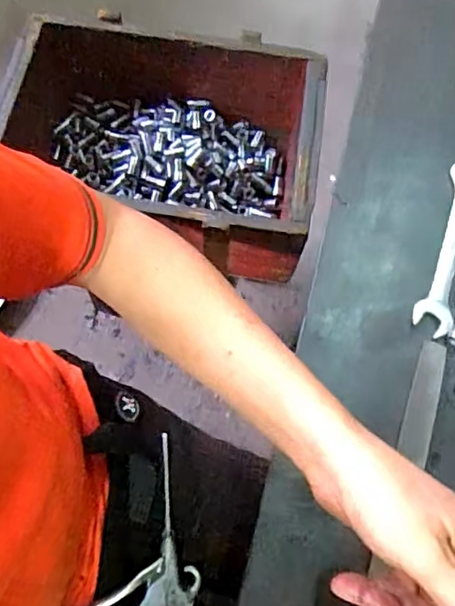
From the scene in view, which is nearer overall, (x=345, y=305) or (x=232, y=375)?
(x=232, y=375)

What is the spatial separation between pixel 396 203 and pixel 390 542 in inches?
13.62

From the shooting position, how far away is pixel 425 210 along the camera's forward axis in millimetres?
547

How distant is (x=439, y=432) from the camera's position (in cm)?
47.8

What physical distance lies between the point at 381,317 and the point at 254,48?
355 millimetres

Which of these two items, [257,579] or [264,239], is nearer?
[257,579]

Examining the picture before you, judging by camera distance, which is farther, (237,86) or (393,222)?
(237,86)

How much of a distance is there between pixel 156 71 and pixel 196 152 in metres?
0.129

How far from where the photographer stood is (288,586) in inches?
17.19

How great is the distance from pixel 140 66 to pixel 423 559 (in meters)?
0.624

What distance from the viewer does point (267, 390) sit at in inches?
12.94

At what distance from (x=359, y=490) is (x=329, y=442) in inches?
1.09

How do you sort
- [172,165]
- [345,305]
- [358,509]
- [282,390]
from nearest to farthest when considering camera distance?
[358,509]
[282,390]
[345,305]
[172,165]

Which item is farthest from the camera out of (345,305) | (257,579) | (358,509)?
(345,305)

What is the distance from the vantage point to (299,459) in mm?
327

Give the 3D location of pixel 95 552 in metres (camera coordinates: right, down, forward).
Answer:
(-0.118, 0.222, 0.525)

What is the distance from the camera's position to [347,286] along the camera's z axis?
1.655 ft

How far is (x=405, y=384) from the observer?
0.477 meters

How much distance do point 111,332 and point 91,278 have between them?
2.363 ft

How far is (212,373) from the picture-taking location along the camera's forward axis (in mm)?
355

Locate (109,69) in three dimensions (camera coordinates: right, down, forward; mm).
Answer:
(-152, -302, 710)

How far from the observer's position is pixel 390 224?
1.756 ft

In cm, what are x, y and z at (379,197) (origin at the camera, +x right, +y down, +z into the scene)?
(14.6, -10.3, 54.1)
